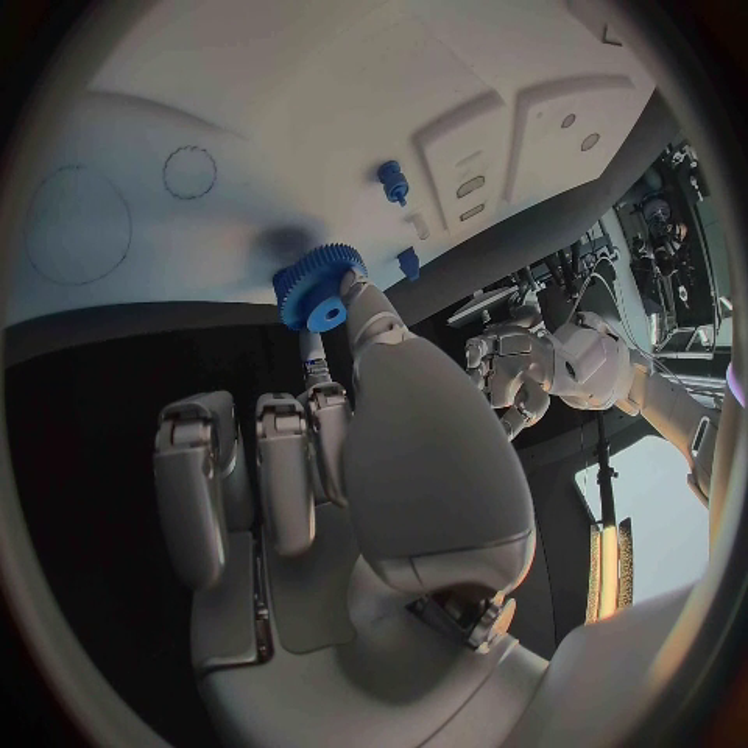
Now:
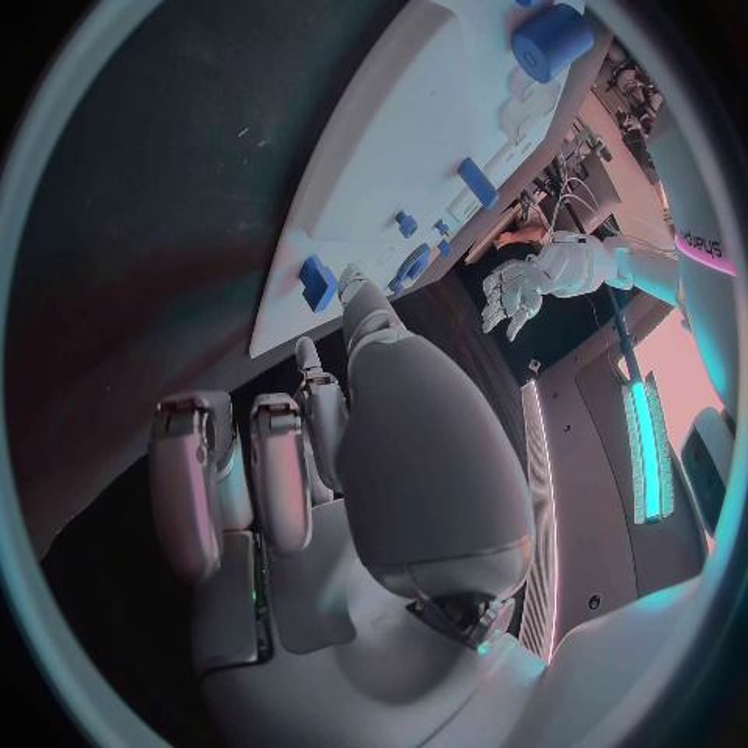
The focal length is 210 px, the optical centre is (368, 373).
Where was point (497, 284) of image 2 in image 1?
[488, 354]
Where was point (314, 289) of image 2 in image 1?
moved
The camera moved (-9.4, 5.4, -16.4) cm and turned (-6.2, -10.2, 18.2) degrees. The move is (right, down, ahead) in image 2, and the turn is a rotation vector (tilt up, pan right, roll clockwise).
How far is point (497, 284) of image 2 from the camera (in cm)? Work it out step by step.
Match in image 1: (488, 354)
Lens distortion: too large to triangulate
Depth by eye ≈ 35.6 cm
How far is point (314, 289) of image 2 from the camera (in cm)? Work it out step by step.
Match in image 1: it moved, so can't triangulate
Depth by eye ≈ 12.9 cm
